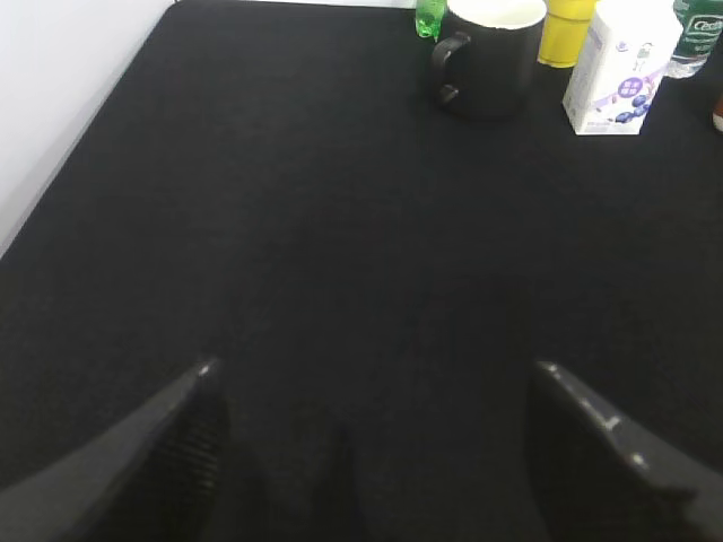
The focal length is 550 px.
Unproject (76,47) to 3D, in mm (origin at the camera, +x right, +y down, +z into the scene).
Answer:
(-246, -176, 483)

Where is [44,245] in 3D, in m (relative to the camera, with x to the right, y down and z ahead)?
(-0.214, -0.005, 0.378)

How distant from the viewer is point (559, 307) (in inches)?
13.89

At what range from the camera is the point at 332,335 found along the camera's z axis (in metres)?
0.335

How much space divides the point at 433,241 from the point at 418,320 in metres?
0.069

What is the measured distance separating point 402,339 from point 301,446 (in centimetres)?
8.7

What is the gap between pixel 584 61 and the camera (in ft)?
1.510

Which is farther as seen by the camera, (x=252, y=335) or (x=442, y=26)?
(x=442, y=26)

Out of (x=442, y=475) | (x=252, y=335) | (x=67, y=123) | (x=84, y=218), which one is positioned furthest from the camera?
(x=67, y=123)

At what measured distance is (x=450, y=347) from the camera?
1.087 ft

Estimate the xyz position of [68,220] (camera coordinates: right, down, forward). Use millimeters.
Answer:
(-206, -22, 394)

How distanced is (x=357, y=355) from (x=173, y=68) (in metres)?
0.357

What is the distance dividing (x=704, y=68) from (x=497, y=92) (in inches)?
10.20

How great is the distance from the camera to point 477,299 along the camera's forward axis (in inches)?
13.99

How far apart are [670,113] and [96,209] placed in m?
0.487

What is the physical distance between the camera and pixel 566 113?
0.496m

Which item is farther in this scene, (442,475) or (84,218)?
(84,218)

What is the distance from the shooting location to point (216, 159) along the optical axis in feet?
1.450

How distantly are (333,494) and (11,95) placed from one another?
1.237 feet

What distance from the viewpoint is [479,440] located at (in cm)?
29.4

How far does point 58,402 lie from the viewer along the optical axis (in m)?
0.303

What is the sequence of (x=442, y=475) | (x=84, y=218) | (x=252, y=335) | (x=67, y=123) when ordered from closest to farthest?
(x=442, y=475)
(x=252, y=335)
(x=84, y=218)
(x=67, y=123)

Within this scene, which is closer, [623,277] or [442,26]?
[623,277]
